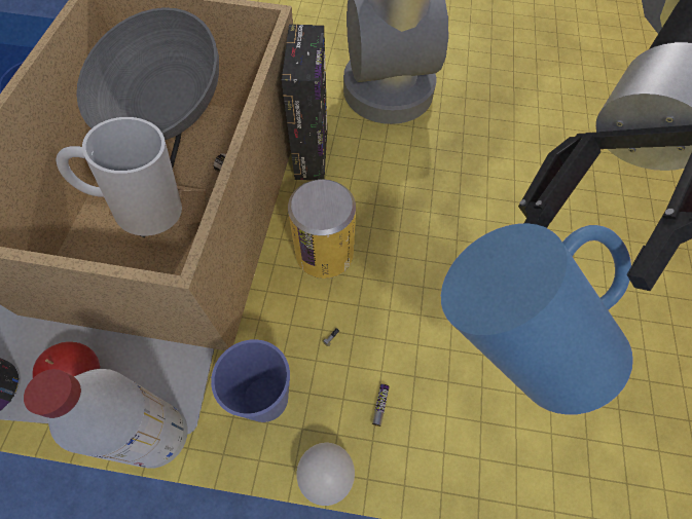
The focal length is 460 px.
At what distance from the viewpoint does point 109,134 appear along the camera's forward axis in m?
0.45

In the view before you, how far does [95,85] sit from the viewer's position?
0.54 m

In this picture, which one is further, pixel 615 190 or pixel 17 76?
pixel 615 190

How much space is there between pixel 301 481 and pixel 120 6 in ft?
1.97

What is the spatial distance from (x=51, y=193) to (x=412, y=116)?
495mm

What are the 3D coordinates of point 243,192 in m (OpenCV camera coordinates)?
(-0.107, -0.069, 0.483)

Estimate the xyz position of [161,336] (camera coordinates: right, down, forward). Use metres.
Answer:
(-0.208, 0.088, 0.521)

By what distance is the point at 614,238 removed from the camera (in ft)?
0.96

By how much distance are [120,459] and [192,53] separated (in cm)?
44.2

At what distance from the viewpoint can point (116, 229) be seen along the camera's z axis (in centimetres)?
60.2

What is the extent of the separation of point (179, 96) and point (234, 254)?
209 millimetres

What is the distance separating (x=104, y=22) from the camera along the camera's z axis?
2.007 ft

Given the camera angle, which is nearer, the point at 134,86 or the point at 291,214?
the point at 291,214

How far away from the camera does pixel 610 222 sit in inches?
24.60

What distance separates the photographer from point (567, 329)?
10.05 inches

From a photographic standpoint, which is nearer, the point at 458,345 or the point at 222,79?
the point at 458,345

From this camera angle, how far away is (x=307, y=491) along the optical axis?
420 mm
